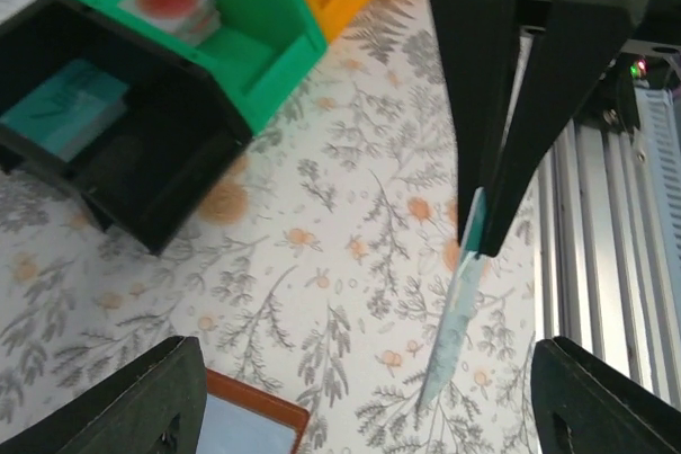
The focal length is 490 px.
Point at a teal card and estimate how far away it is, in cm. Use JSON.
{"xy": [73, 106], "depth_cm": 38.2}
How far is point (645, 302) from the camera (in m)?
0.411
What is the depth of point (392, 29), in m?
0.521
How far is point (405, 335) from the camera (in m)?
0.364
